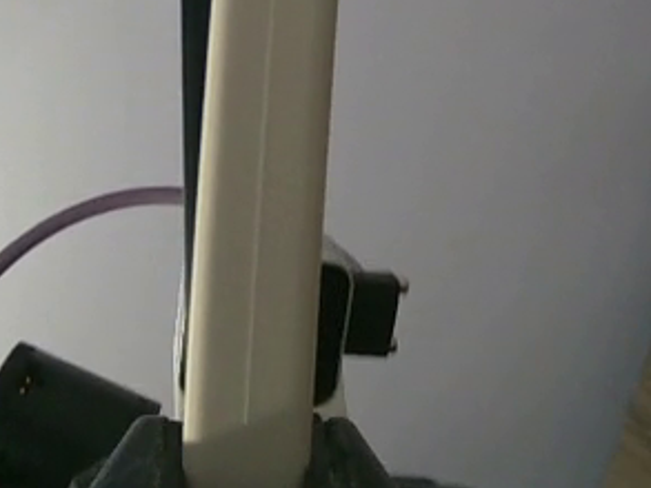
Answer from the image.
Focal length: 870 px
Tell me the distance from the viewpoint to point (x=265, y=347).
About 81 millimetres.
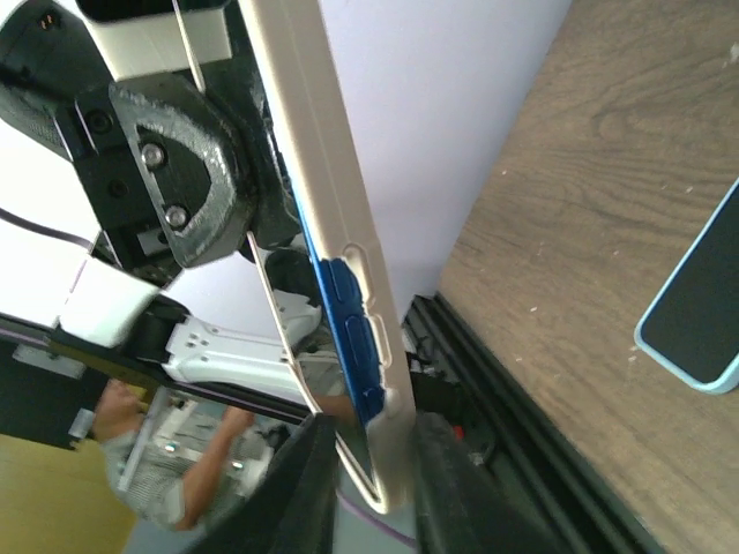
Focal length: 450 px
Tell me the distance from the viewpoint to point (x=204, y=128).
About 119 millimetres.
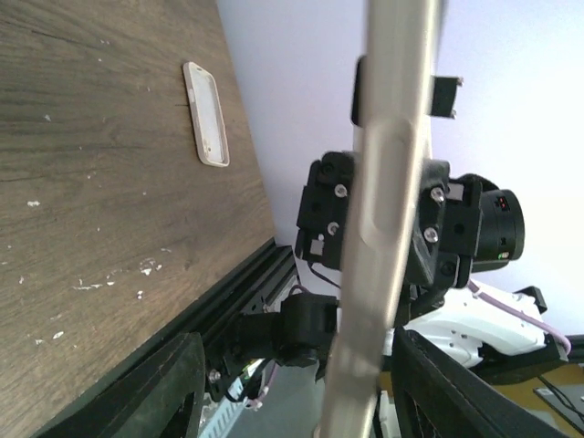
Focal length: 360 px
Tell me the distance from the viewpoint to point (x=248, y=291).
About 585 millimetres.
